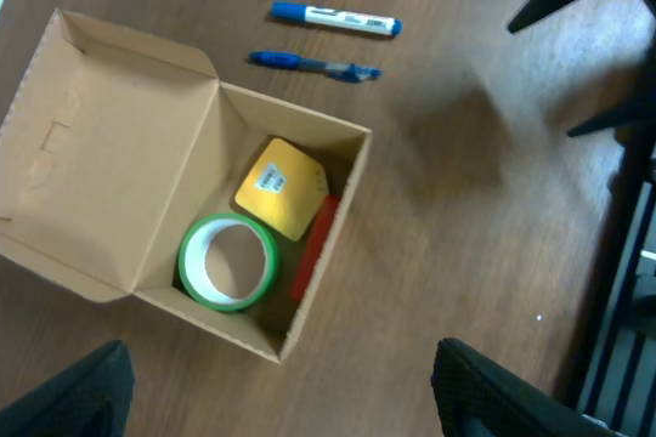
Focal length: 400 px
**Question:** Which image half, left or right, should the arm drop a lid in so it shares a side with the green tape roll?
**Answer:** left

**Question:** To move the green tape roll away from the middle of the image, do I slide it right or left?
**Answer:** left

